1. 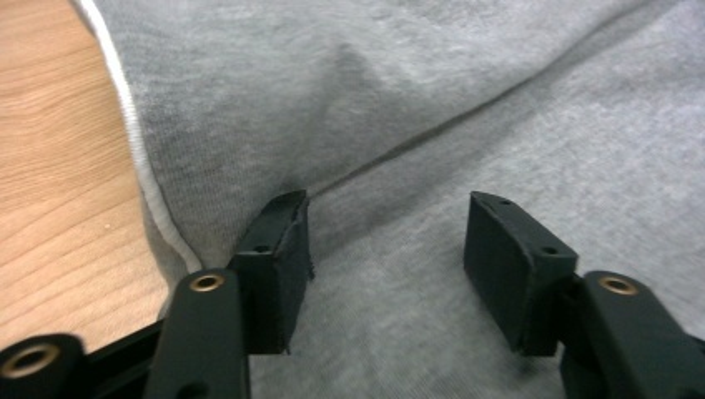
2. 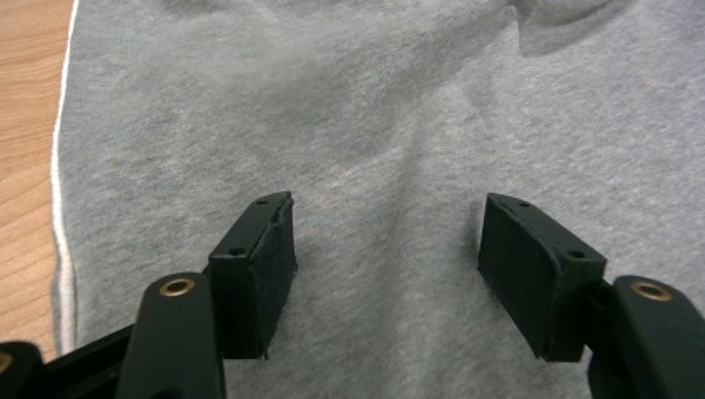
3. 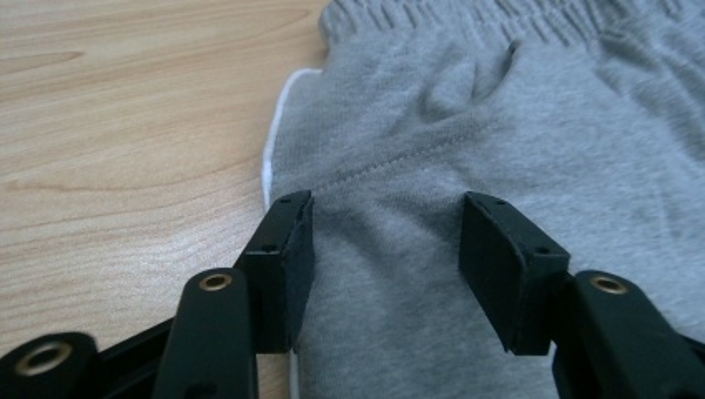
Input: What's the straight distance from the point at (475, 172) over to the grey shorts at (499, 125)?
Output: 2.4cm
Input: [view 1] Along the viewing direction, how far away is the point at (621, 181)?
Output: 10.9cm
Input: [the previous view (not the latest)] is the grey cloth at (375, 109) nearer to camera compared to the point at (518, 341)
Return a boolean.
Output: false
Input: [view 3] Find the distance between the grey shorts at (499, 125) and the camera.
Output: 12.7cm
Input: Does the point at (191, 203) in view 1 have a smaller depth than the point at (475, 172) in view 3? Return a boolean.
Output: true
